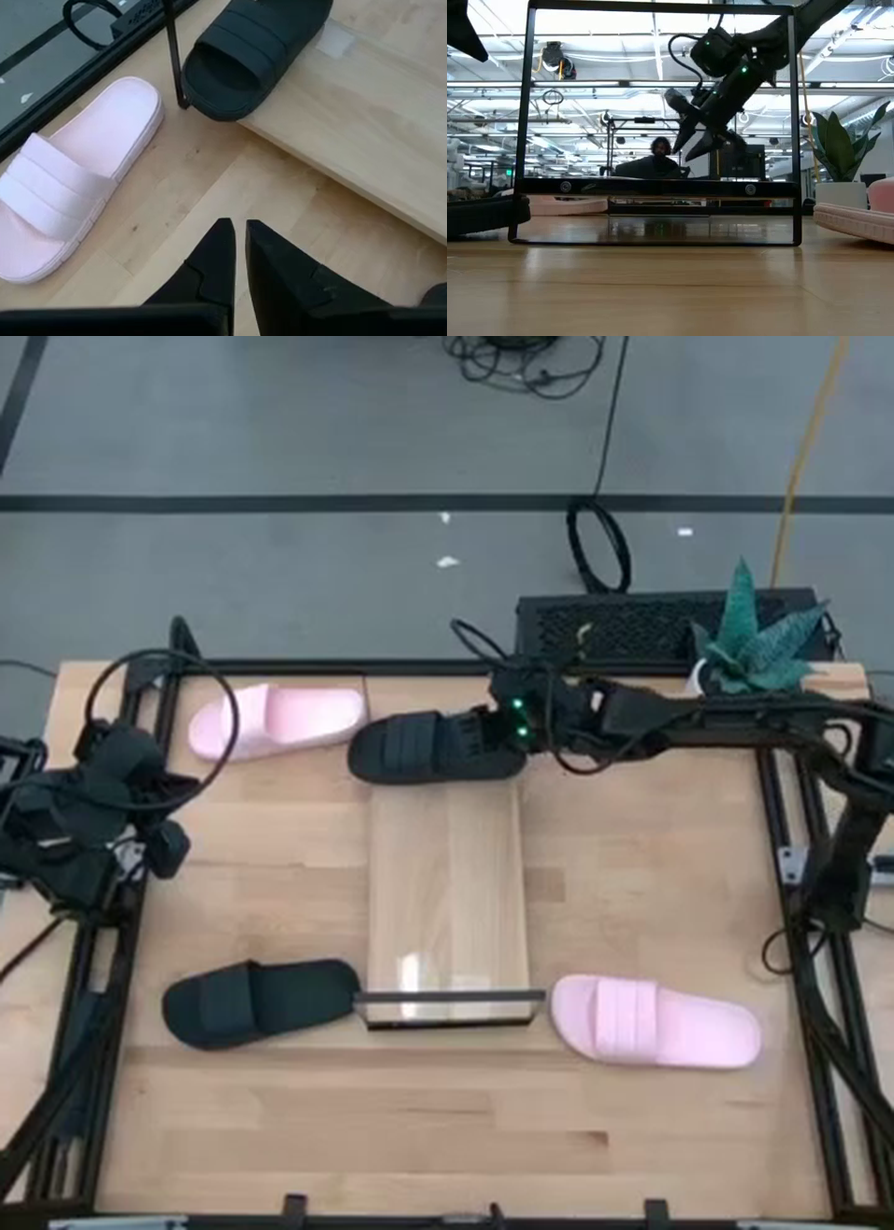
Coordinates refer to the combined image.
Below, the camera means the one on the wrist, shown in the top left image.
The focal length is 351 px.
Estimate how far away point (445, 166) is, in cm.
34.1
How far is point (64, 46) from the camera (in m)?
1.672
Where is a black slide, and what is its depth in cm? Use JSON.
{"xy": [257, 42], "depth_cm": 34.8}
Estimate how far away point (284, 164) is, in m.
0.392
